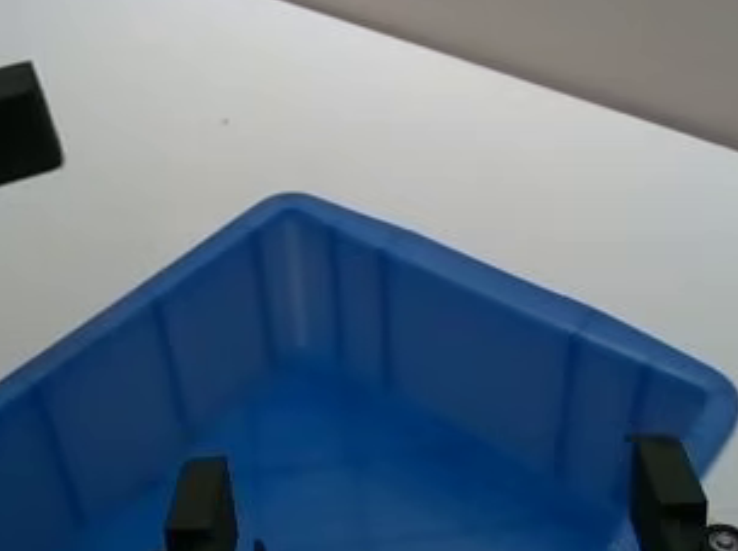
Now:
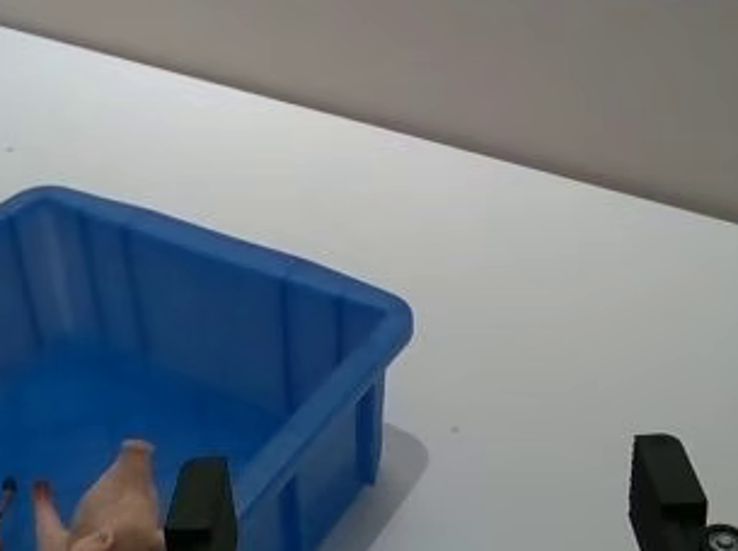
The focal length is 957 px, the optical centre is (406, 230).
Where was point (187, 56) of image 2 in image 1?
[411, 21]
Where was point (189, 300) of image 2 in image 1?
[452, 339]
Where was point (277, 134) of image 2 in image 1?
[513, 116]
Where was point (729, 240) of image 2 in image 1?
out of view
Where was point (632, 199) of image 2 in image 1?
out of view
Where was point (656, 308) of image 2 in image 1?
out of view
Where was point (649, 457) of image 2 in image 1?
on the gripper
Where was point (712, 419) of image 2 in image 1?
out of view
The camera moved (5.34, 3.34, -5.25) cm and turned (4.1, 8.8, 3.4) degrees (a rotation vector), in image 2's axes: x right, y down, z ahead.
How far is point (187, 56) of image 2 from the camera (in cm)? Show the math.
Same point in image 1: (411, 21)
Lens distortion: small
Without the rotation = (411, 21) rotated by (-4.1, -8.8, -3.4) degrees = (253, 94)
Disparity in x = 253 − 187 = 66 px
Pixels from centre = 253 − 406 = -153 px
Depth = (focal length × move right − pixels from centre × move ahead) ÷ disparity = (957 × 5.34 − (-153) × (-5.25)) ÷ 66 = (5110.38 − 803.25) ÷ 66 = 4307.13 ÷ 66 = 65.3 cm
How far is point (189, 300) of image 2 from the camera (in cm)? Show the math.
Same point in image 1: (452, 339)
Lens distortion: small
Without the rotation = (452, 339) rotated by (-4.1, -8.8, -3.4) degrees = (313, 411)
Disparity in x = 313 − 189 = 124 px
Pixels from centre = 313 − 406 = -93 px
Depth = (focal length × move right − pixels from centre × move ahead) ÷ disparity = (957 × 5.34 − (-93) × (-5.25)) ÷ 124 = (5110.38 − 488.25) ÷ 124 = 4622.13 ÷ 124 = 37.3 cm
